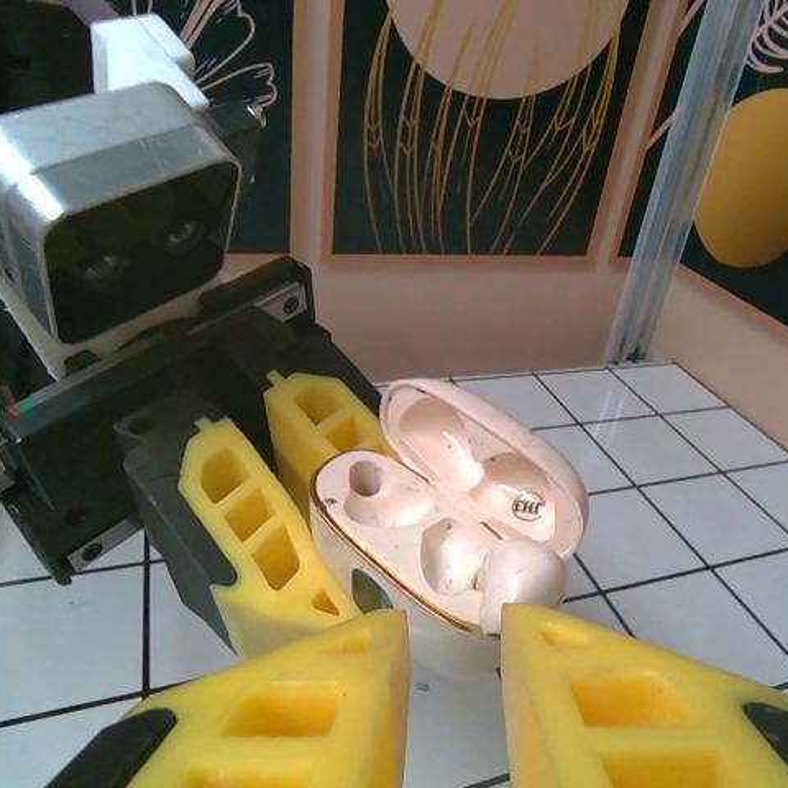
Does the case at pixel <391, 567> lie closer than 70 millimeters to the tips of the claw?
Yep
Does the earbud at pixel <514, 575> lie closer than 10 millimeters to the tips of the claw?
Nope
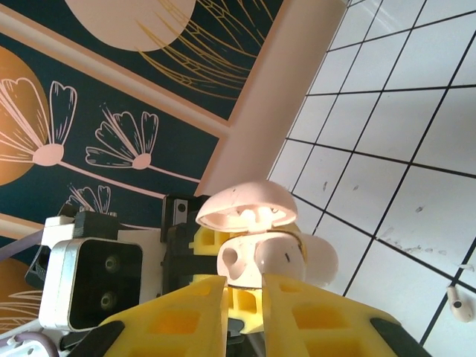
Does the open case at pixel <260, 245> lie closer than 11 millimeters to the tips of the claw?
Nope
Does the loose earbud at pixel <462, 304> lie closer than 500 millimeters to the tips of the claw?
Yep
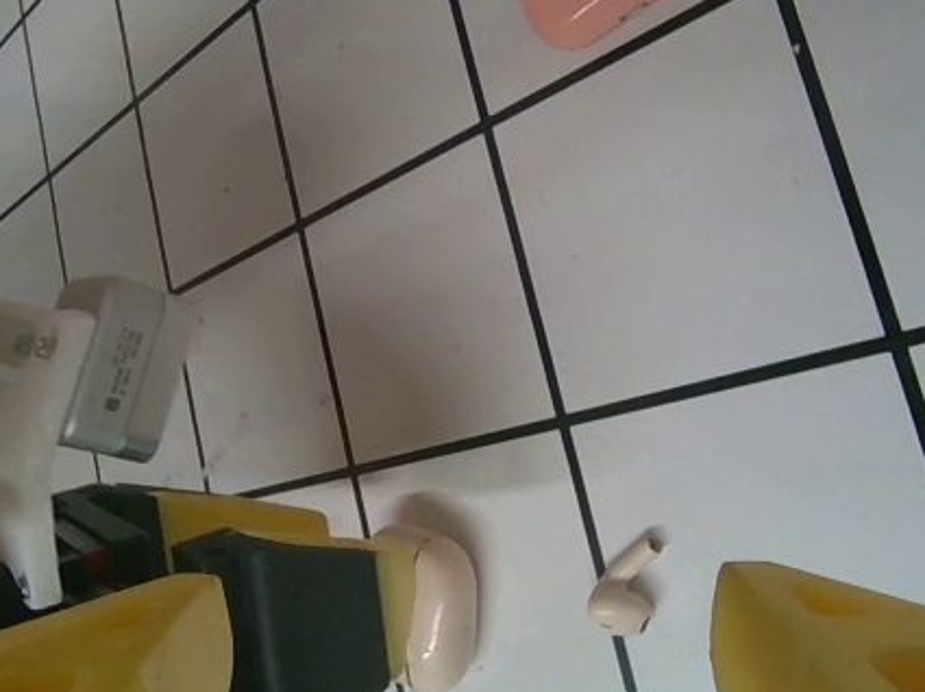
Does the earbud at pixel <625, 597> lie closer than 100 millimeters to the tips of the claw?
Nope
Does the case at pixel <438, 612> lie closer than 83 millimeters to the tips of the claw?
Nope
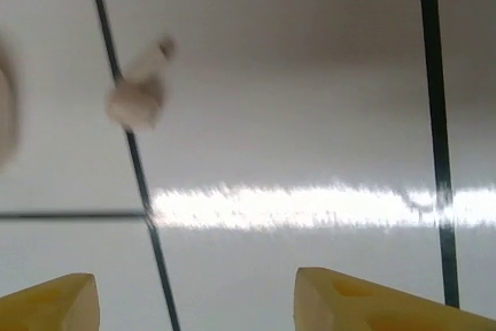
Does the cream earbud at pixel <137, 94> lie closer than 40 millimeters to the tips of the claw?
Nope
